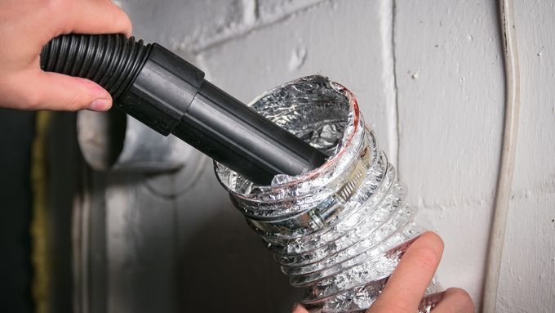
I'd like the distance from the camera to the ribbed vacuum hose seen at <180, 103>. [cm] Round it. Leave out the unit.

61

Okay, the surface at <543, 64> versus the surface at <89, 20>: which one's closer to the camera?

surface at <89, 20>

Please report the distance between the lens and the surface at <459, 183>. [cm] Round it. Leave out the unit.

76

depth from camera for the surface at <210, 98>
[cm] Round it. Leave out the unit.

63

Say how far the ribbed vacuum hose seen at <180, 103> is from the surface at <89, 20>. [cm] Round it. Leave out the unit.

9

